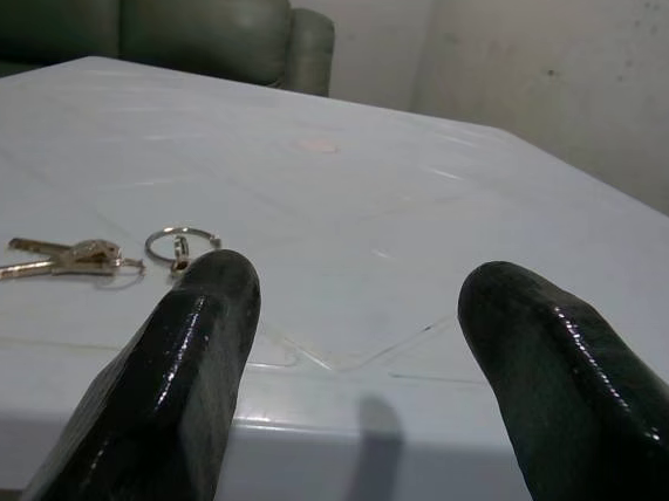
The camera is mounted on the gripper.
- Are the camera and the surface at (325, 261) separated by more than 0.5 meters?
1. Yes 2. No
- 2
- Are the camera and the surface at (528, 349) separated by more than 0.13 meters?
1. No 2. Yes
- 1
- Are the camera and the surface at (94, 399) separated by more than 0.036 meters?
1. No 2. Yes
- 2
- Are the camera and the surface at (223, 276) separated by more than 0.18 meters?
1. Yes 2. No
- 2
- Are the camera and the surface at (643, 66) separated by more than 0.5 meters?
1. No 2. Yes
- 2
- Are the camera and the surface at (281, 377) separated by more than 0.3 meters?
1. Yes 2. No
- 2
